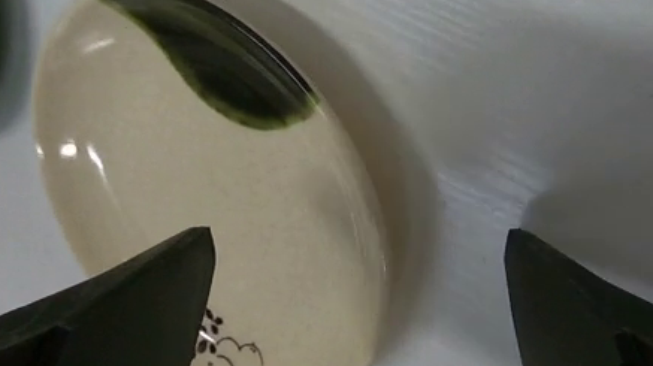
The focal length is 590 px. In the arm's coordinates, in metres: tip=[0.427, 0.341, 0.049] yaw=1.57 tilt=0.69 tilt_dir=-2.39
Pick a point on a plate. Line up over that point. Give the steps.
Plate: pixel (175, 121)
Spot straight below the gripper: (410, 198)
Error right in the image ≈ -0.092 m
Error up in the image ≈ 0.010 m
Image right, in the arm's axes = (cos(yaw), sin(yaw)) = (cos(1.57), sin(1.57)) = (0.001, 1.000)
Image up, in the arm's axes = (-sin(yaw), cos(yaw)) = (-1.000, 0.001)
Move = error right × image right + error up × image up = -0.092 × (0.001, 1.000) + 0.010 × (-1.000, 0.001) = (-0.010, -0.092) m
Target = tip + move = (0.427, 0.341) + (-0.010, -0.092) = (0.417, 0.249) m
Length of the move = √((-0.010)² + (-0.092)²) = 0.093 m
Already lined up (within 0.02 m)? 0.093 ≥ 0.02, so no
